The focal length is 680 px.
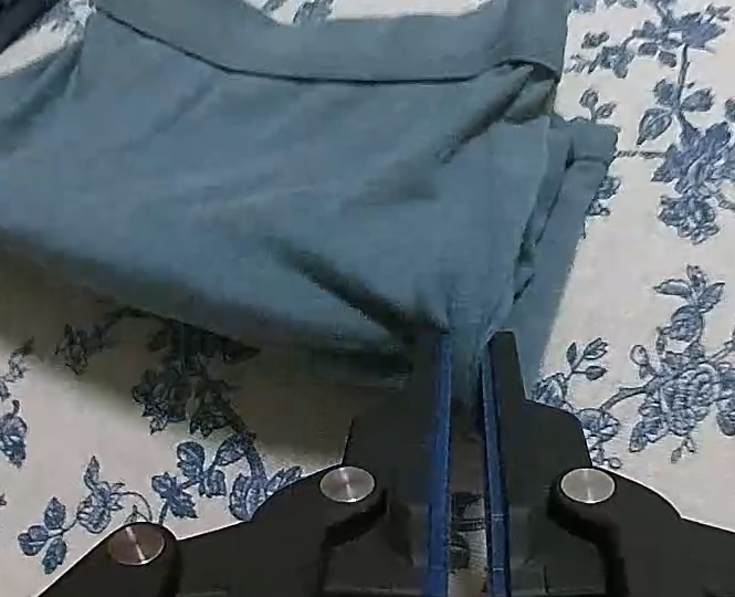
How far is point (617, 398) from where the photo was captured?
157 millimetres

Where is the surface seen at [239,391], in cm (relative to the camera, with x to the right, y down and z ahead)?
(-3.3, 2.5, 18.0)

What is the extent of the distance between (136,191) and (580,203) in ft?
0.41

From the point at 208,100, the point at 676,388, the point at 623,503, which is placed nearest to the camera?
the point at 623,503

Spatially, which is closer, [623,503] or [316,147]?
[623,503]

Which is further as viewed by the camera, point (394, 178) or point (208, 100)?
point (208, 100)

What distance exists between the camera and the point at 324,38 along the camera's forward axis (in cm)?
23.4

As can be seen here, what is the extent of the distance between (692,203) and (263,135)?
5.07 inches

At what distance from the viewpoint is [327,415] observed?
171 millimetres

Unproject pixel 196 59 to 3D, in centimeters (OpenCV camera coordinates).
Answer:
(-6.3, -8.3, 23.7)

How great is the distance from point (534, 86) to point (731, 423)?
0.388 ft

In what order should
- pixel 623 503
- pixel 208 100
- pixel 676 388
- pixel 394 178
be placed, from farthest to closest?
pixel 208 100 → pixel 394 178 → pixel 676 388 → pixel 623 503

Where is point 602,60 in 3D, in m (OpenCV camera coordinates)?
(0.081, -0.082, 0.226)

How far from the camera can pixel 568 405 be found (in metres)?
0.16

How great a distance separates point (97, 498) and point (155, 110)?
12.6 cm

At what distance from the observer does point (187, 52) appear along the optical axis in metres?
0.24

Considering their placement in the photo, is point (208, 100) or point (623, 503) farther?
point (208, 100)

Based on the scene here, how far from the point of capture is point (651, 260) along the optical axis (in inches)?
6.95

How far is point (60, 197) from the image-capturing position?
186 millimetres

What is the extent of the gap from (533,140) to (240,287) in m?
0.09

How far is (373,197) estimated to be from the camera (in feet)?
0.59

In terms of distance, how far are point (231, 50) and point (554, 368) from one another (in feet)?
0.52

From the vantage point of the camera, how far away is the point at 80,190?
19.0cm
